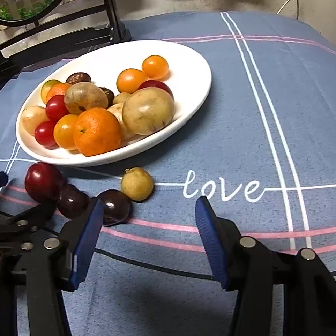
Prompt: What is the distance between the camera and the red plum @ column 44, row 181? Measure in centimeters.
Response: Depth: 17.4 cm.

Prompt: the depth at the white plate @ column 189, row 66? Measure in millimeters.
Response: The white plate @ column 189, row 66 sits about 263 mm away.

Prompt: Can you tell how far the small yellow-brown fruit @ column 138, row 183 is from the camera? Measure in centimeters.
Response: 16.6 cm.

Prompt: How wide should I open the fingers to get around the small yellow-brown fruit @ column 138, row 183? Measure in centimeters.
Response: It's about 2.8 cm across.

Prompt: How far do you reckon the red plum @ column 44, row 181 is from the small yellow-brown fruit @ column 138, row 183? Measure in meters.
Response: About 0.086 m apart.

